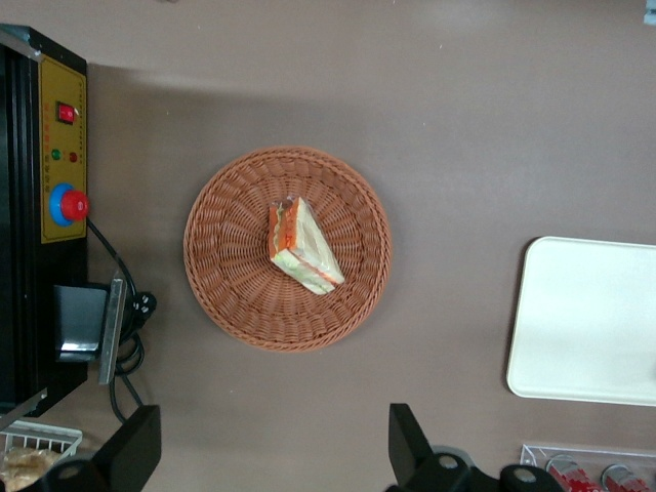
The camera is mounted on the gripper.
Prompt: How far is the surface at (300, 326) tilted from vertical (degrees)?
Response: 40 deg.

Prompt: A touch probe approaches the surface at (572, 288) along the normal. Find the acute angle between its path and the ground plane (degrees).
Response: 90 deg.

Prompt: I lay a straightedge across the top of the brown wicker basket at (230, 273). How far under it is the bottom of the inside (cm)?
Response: 4.3 centimeters.

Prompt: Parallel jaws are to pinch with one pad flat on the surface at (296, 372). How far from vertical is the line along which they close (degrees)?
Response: 0 deg.

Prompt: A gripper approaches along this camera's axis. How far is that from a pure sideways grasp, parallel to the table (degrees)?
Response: 83 deg.

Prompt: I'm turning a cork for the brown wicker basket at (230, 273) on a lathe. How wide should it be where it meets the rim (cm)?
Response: 27.2 centimeters.

